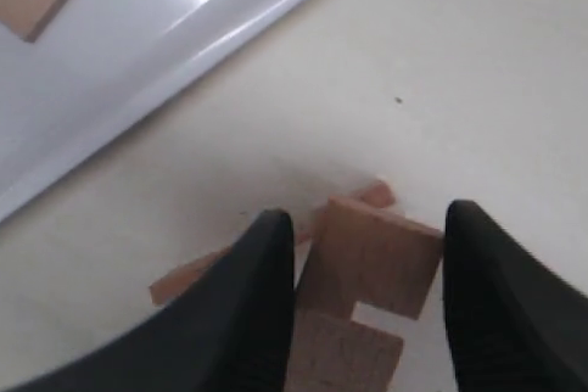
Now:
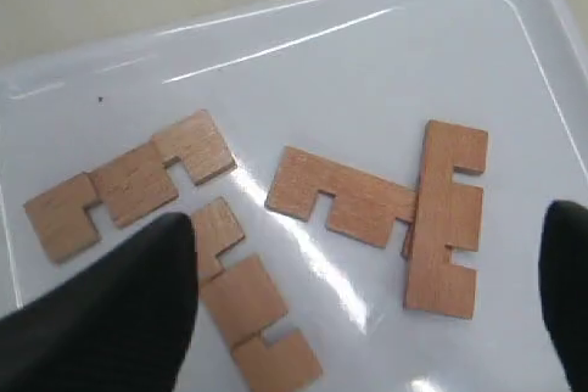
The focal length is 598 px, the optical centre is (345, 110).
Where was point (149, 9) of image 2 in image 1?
out of view
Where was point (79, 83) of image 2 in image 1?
out of view
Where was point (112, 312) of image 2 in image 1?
on the gripper
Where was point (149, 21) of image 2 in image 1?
out of view
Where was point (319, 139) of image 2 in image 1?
out of view
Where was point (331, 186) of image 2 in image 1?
out of view
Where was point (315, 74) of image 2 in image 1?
out of view
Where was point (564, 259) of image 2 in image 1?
on the gripper
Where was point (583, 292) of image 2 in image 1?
on the gripper
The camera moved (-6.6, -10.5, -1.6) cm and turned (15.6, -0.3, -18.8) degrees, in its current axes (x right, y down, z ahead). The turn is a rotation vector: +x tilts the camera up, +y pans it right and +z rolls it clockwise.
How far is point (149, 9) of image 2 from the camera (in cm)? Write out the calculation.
Same point in image 1: out of view, so can't triangulate
Depth: about 25.5 cm
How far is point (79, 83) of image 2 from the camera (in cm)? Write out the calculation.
Same point in image 1: out of view, so can't triangulate
Depth: about 24.3 cm
